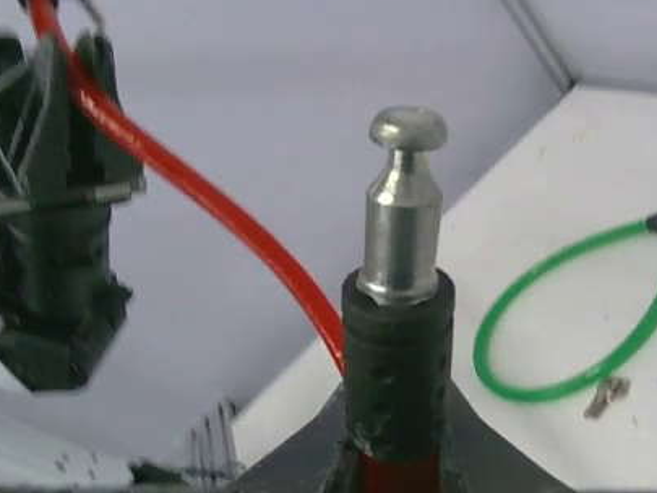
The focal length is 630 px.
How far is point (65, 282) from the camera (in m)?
0.400
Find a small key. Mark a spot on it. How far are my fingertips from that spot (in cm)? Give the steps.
Where the fingertips would meet: at (400, 377), depth ~ 14.9 cm
Small key: at (610, 388), depth ~ 51.0 cm
Forward = object depth - fingertip depth = 51.0 - 14.9 = 36.1 cm
Right of the fingertips ~ 16.7 cm
Down from the fingertips ~ 5.2 cm
Total distance = sqrt(forward**2 + right**2 + down**2) = sqrt(36.1**2 + 16.7**2 + 5.2**2) = 40.1 cm
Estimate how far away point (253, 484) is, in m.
0.079
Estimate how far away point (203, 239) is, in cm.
88.7
